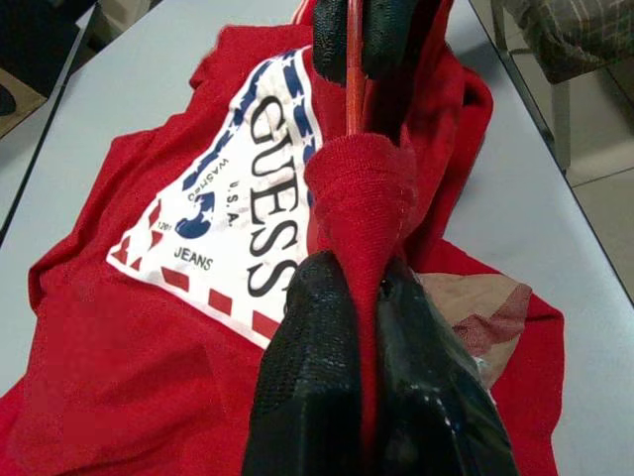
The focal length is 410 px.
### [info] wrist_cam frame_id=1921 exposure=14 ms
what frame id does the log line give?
1921

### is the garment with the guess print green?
no, it's red

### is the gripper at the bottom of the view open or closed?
closed on some fabric

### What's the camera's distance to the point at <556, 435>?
about 174mm

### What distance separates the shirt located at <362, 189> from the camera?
about 76mm

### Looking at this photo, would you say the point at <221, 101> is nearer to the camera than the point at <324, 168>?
no

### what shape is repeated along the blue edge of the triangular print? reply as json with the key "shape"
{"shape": "star"}

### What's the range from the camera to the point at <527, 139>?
about 238mm

